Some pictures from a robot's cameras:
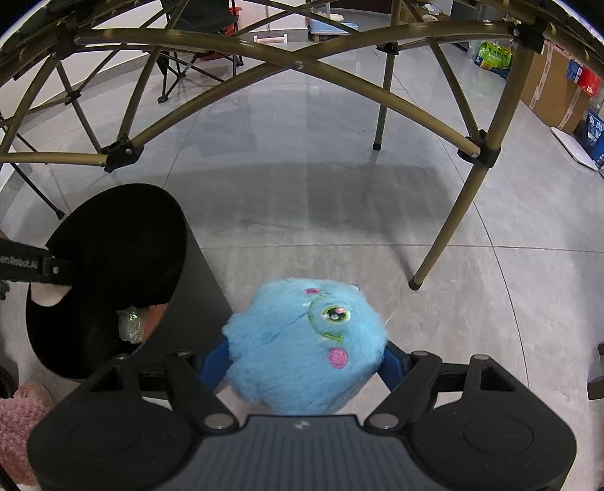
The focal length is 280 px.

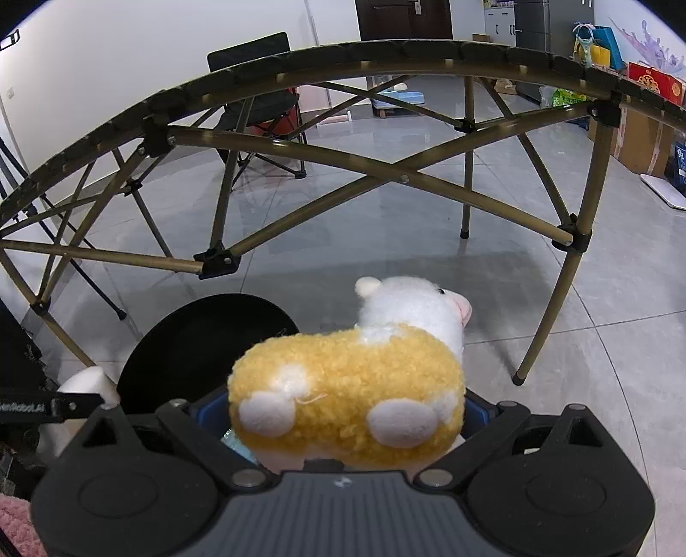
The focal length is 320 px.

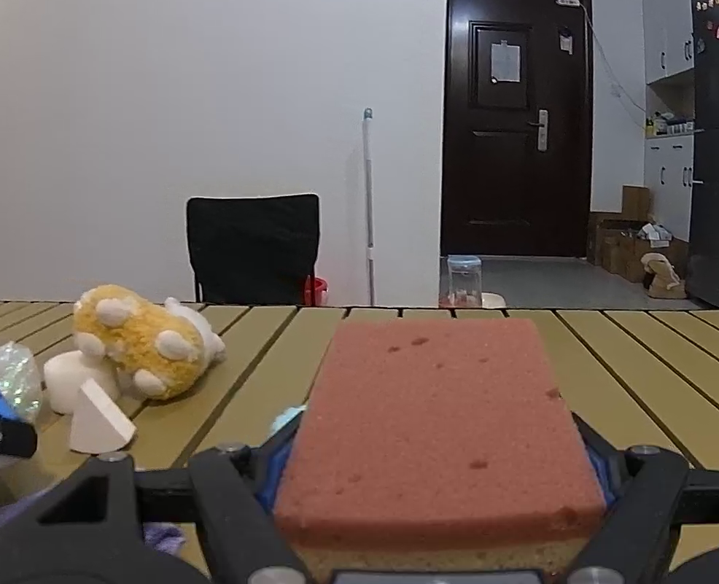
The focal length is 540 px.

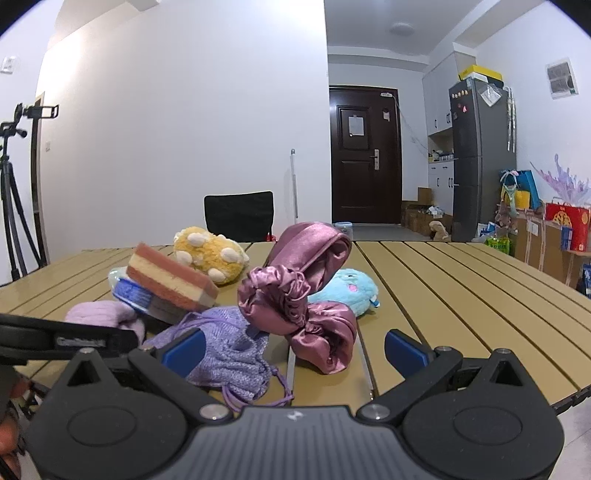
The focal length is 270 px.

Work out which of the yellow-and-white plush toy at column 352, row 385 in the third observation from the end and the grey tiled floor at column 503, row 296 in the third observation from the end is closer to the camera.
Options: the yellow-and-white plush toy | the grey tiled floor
the yellow-and-white plush toy
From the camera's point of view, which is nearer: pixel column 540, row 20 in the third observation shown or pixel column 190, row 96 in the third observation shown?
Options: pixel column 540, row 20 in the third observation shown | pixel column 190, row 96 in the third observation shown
pixel column 190, row 96 in the third observation shown
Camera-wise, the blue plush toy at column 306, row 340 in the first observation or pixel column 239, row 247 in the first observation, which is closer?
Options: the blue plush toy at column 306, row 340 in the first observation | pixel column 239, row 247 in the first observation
the blue plush toy at column 306, row 340 in the first observation
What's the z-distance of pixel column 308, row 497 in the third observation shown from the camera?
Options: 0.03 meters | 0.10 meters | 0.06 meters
0.10 meters
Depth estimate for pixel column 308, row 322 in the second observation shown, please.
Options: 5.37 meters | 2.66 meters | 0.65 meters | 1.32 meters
0.65 meters
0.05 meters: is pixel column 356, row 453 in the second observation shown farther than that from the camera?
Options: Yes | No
Yes
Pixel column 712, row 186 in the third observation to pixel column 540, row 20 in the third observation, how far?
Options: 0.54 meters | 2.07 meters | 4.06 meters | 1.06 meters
2.07 meters
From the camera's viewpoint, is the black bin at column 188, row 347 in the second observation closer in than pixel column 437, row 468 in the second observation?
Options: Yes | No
No
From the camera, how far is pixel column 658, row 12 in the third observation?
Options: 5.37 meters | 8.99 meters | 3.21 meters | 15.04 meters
3.21 meters
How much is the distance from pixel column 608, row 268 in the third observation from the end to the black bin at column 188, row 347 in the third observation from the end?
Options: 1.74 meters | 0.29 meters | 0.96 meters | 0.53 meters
0.96 meters
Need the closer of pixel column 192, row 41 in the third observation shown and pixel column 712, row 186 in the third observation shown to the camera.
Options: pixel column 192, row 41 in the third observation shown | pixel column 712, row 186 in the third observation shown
pixel column 192, row 41 in the third observation shown
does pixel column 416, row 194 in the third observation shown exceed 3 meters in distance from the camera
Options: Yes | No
No
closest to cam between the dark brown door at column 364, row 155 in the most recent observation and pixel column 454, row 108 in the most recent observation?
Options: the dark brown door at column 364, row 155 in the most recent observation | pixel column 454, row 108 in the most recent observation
pixel column 454, row 108 in the most recent observation
